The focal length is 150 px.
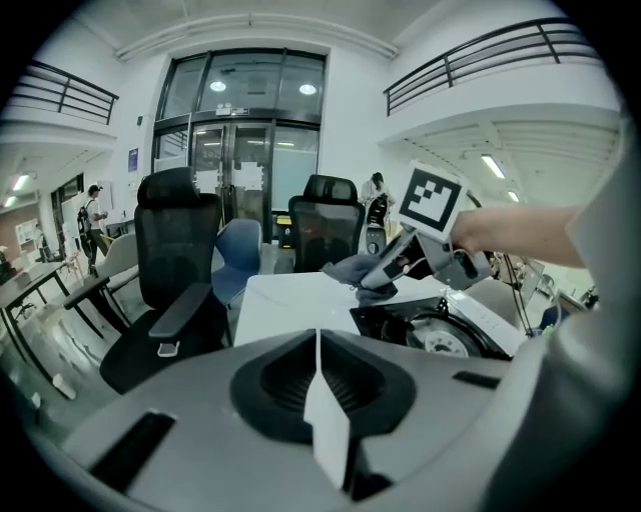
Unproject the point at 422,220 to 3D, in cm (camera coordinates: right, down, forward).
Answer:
(10.6, -3.6, 13.4)

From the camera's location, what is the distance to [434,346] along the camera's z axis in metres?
0.156

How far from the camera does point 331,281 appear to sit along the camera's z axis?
454 millimetres

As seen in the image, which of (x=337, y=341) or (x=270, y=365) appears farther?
(x=337, y=341)

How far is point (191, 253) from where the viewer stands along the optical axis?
21.43 inches

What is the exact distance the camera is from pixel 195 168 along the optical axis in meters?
2.198

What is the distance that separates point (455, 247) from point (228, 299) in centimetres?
99.0

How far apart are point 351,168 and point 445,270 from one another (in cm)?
313.2

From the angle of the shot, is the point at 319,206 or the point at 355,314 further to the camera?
the point at 319,206

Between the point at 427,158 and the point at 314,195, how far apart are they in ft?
13.175

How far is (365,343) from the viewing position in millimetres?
77

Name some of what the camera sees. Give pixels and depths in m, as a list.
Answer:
- stove (440, 336): 0.166 m
- cloth (351, 268): 0.235 m

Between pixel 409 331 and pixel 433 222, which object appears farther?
pixel 409 331

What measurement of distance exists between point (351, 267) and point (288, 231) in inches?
107.08

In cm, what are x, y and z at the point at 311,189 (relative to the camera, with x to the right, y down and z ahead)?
(-3.7, -41.1, 88.4)

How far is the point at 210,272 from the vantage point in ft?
1.908

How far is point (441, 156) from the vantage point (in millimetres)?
2827

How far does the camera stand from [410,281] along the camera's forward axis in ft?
1.587
